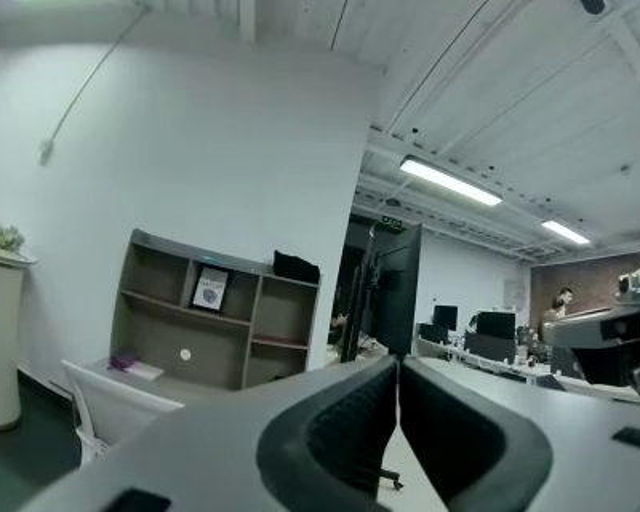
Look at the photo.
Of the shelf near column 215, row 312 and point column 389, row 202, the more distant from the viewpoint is point column 389, row 202.
